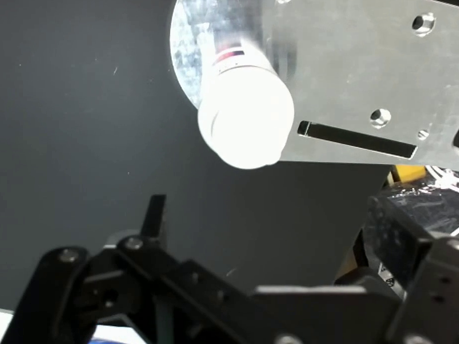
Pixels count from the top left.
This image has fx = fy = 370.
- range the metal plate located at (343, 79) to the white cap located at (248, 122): 0.12 m
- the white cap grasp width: 0.05 m
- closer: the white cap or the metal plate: the white cap
